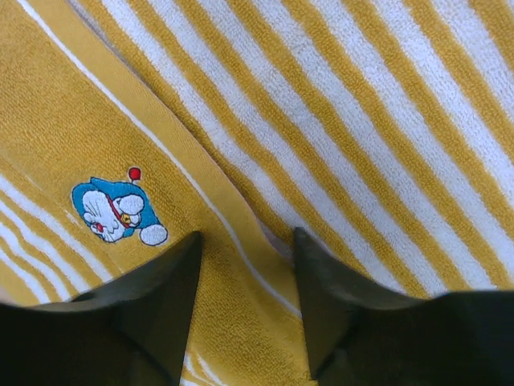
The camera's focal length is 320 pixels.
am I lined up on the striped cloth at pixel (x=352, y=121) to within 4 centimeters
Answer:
No
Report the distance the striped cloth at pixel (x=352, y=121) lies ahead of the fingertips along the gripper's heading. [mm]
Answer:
26 millimeters forward.
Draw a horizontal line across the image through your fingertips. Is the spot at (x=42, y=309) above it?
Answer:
No.
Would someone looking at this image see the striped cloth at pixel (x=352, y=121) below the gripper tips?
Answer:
No.
